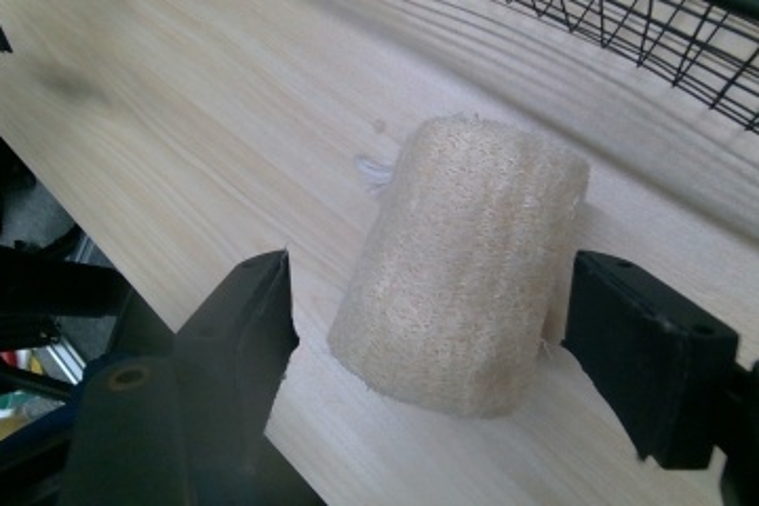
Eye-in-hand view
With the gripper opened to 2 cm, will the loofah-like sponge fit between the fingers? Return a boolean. False
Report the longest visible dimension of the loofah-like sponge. 7.9 cm
